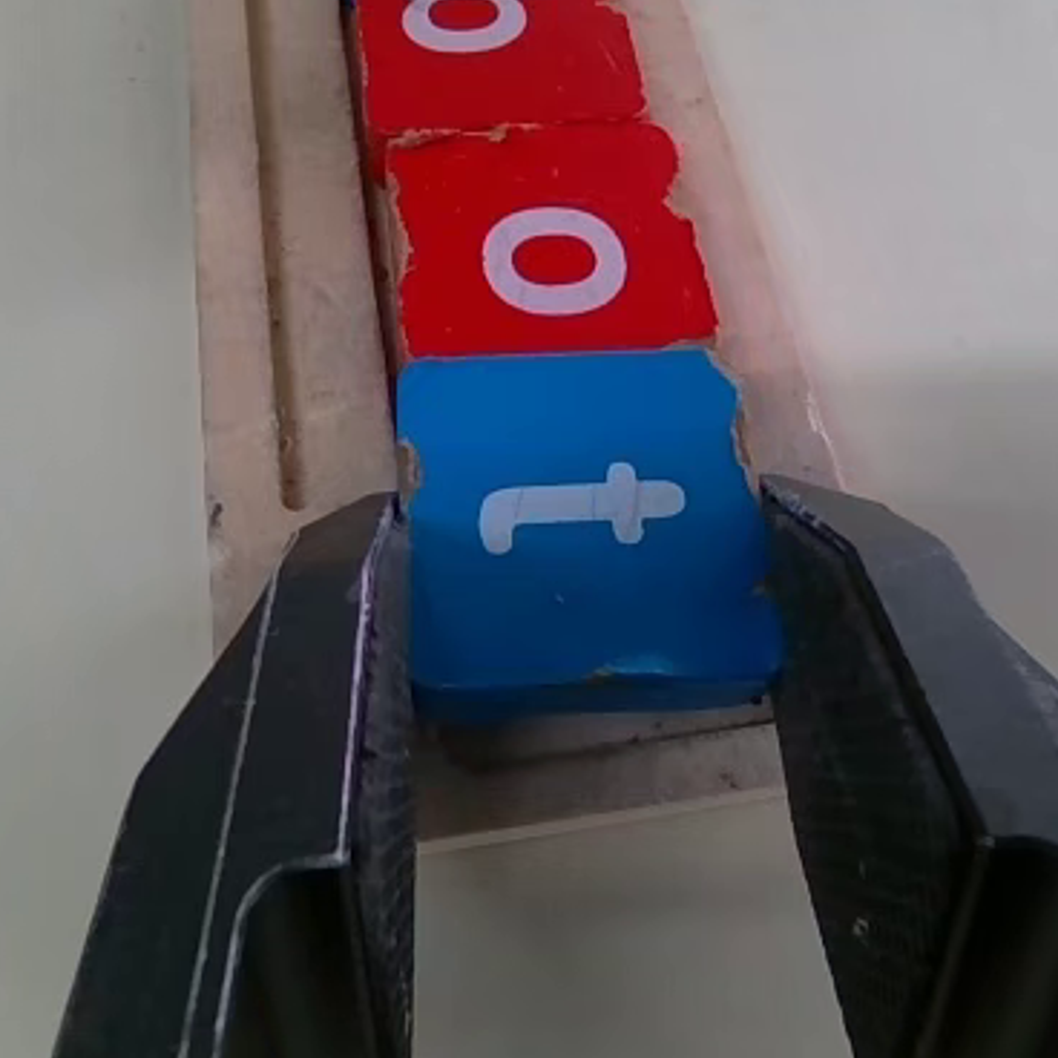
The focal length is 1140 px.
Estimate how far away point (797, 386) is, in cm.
11.7
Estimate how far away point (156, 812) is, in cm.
6.3
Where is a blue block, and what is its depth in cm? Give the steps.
Position in the image: (587, 530)
Edge pixels: (413, 542), (764, 523)
Size in the image = sqrt((764 - 413)^2 + (542 - 523)^2) = 352 px
Actual size ≈ 2.9 cm
Distance from the camera = focal length * actual size / size in the image = 1140 * 2.9 / 352 = 9.4 cm
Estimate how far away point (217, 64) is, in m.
0.13
